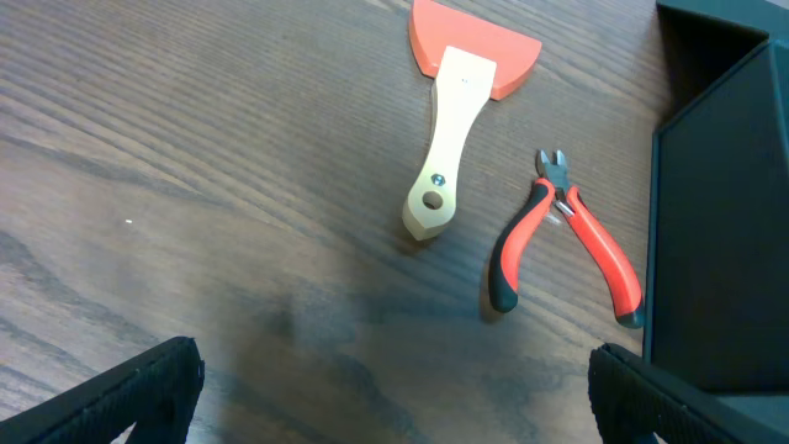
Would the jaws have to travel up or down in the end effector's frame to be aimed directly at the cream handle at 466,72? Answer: up
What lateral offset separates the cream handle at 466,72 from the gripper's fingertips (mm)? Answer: right: 42
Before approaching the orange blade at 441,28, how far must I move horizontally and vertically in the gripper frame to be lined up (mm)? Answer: right: 29; up: 72
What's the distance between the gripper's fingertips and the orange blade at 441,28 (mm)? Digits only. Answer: 236
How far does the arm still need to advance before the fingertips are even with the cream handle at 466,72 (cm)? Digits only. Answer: 18.7
